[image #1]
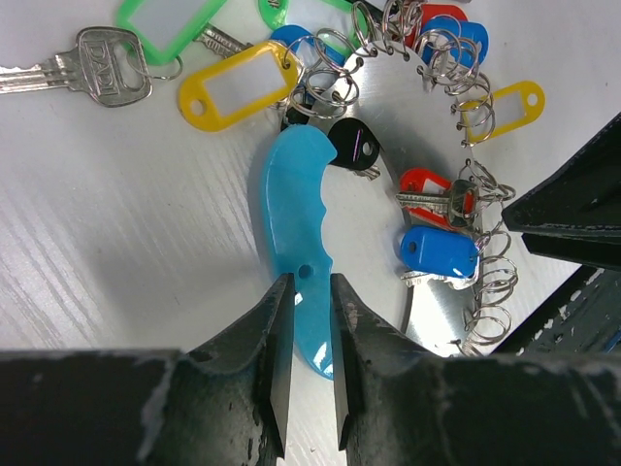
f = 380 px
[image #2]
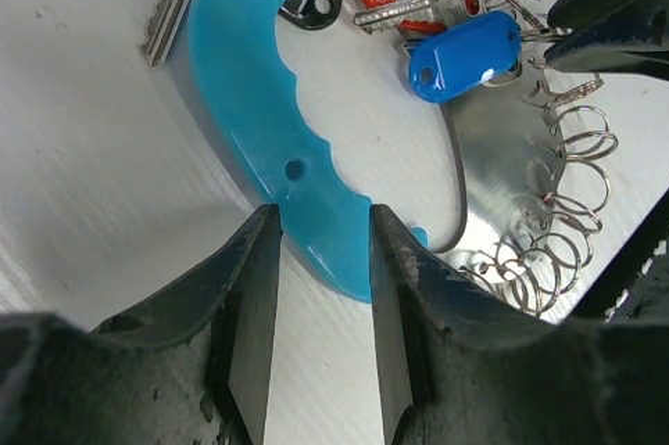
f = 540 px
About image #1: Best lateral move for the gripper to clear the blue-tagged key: left.
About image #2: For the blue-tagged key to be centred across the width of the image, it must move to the left.
